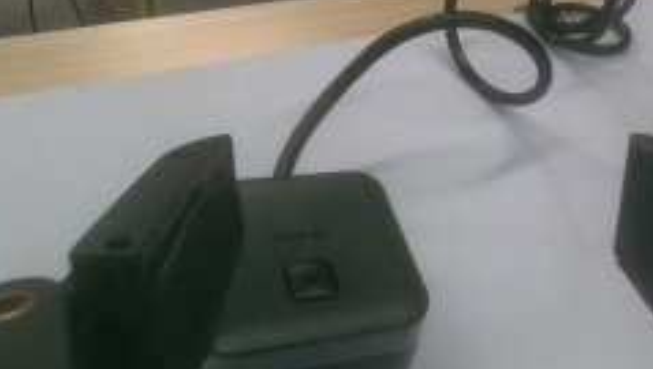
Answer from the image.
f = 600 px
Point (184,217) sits 8.0 cm from the camera.
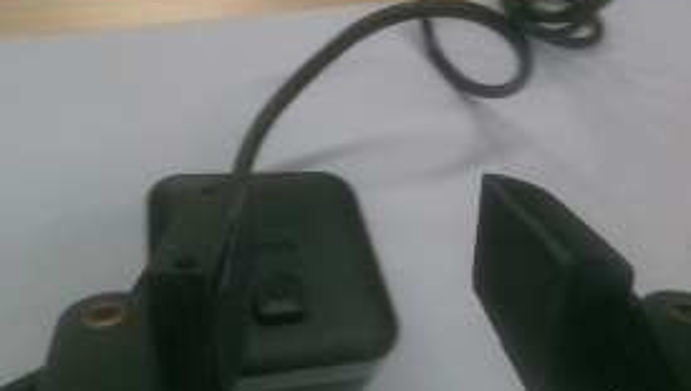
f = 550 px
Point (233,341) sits 8.9 cm from the camera.
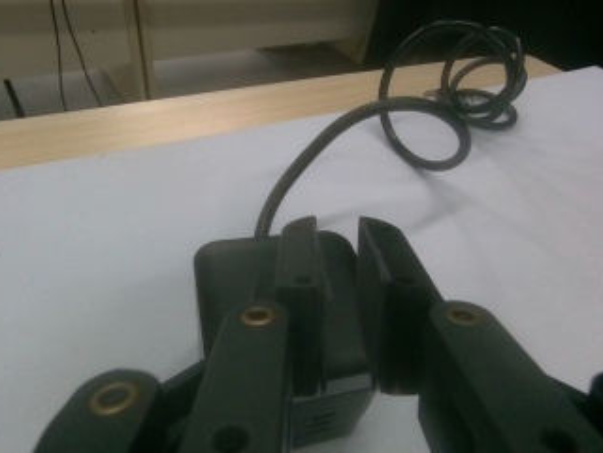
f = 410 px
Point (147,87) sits 133.7 cm from the camera.
